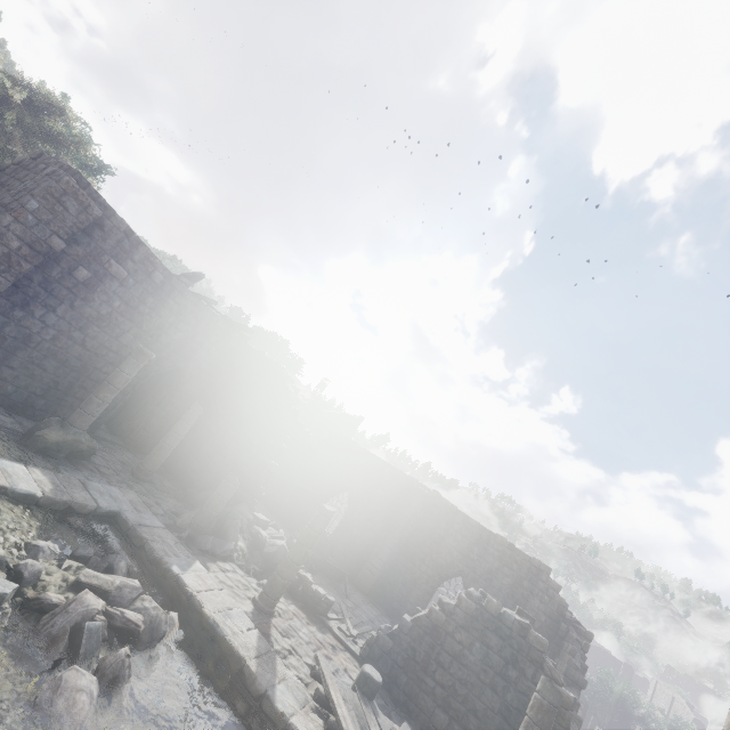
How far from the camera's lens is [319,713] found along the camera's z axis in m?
7.50

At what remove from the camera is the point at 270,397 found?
17375mm

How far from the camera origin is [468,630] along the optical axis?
37.3ft

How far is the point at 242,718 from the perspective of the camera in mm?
6832

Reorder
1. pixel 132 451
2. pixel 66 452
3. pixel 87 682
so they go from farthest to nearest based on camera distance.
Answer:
1. pixel 132 451
2. pixel 66 452
3. pixel 87 682

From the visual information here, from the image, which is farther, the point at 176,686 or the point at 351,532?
the point at 351,532

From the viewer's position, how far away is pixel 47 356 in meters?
12.1

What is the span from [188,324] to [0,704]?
43.8 feet

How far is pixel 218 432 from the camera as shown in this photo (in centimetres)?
1703

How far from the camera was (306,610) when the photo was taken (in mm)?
12531

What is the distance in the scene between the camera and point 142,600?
22.9 ft

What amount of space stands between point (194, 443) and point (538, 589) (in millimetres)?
19051

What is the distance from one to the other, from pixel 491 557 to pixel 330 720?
627 inches

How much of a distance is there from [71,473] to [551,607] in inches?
861

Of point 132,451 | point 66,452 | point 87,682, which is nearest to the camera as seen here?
point 87,682

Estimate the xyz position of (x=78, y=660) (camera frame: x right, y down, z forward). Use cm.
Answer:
(-425, 438, 541)

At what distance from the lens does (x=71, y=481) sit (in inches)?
363

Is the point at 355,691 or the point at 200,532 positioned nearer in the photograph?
the point at 355,691

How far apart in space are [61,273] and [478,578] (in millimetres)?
23107

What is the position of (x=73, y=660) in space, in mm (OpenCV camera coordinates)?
(-4329, 4397, 5422)

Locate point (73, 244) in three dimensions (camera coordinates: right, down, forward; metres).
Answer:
(-9.11, -3.76, 11.41)

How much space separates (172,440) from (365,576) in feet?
44.2
